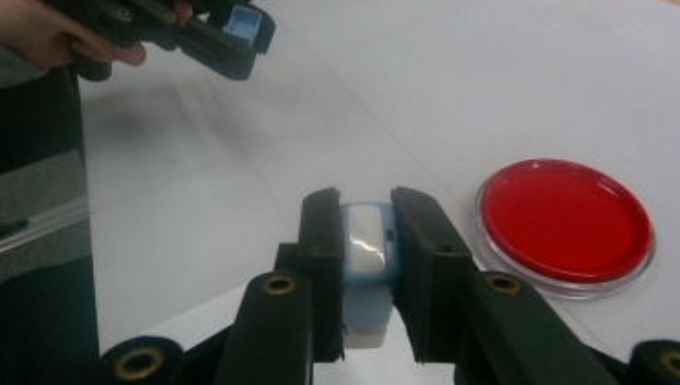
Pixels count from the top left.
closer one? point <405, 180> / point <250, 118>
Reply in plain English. Out of point <405, 180> and point <250, 118>, closest to the camera is point <405, 180>.
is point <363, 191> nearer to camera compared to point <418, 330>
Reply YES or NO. NO
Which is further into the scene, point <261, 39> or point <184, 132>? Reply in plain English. When point <261, 39> and point <184, 132> are compared by camera distance, the farther is point <184, 132>.
